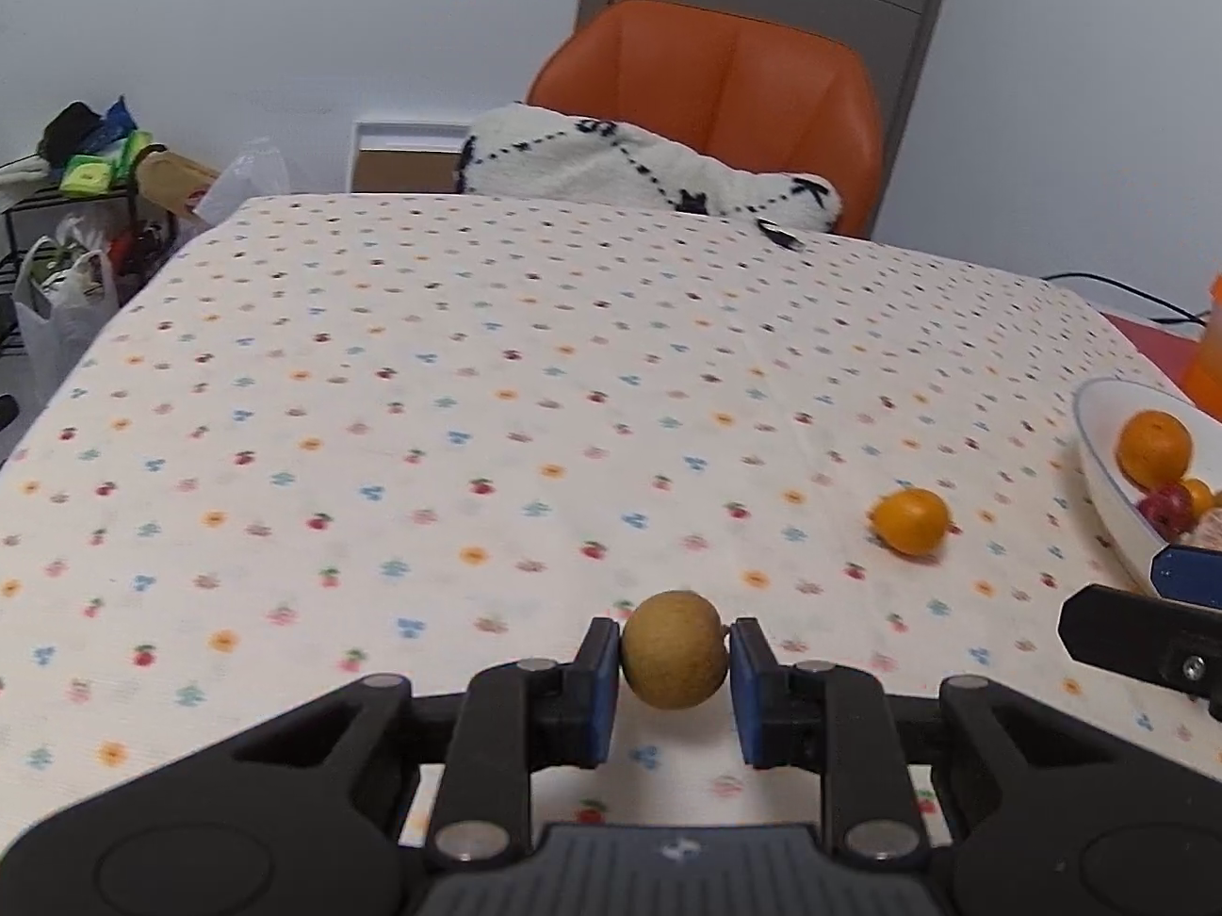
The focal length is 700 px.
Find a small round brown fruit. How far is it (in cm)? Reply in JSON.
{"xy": [674, 662], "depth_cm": 14.5}
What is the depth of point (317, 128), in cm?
136.5
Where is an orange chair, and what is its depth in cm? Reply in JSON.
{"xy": [723, 92], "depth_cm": 87.1}
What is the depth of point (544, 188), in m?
0.775
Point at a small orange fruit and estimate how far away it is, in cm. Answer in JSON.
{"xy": [911, 524], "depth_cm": 23.9}
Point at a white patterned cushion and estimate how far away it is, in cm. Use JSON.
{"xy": [646, 164], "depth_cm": 79.4}
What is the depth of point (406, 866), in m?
0.055
